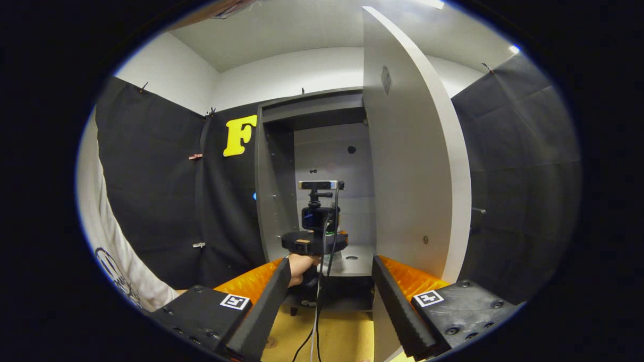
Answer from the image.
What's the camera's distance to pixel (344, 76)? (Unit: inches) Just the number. 40.5
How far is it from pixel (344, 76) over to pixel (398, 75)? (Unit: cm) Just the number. 120.7
